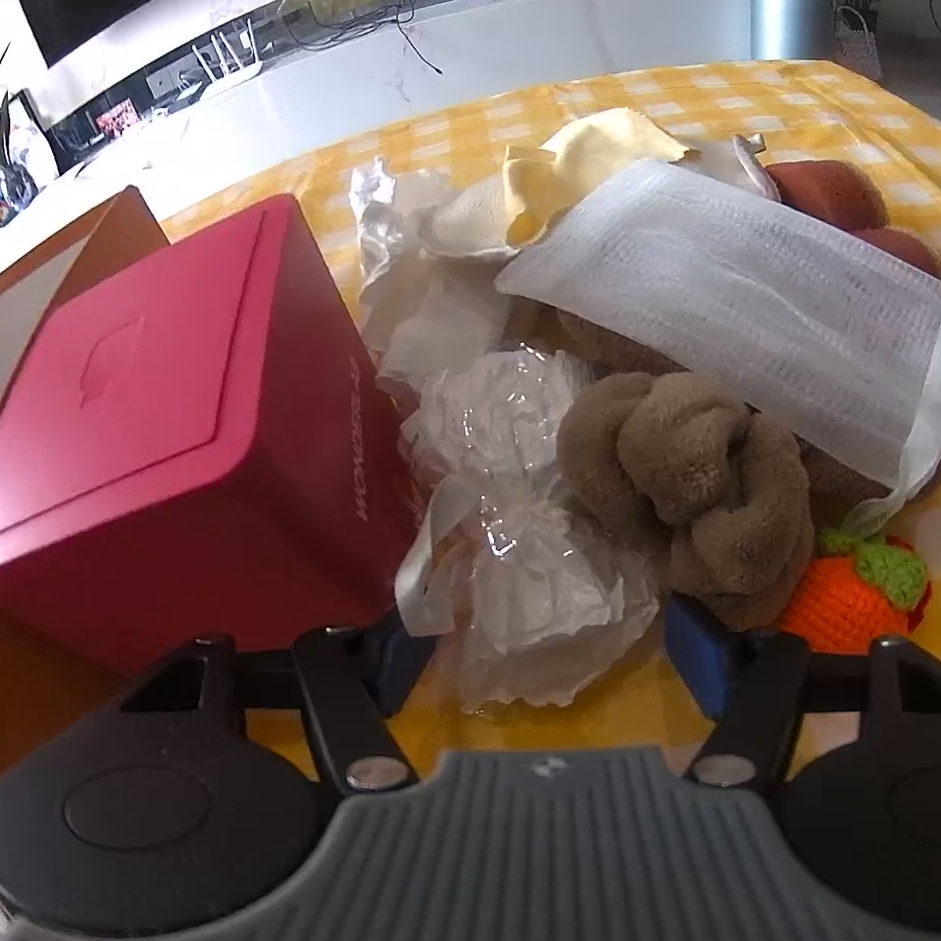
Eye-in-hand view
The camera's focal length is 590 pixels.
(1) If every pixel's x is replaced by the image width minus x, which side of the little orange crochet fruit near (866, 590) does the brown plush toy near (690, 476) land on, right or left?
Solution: Right
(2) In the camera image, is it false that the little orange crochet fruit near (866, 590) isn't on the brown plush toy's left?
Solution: No
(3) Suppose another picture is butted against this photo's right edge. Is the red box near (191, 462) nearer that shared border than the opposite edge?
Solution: No
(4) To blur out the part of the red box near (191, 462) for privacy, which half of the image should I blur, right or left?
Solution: Left
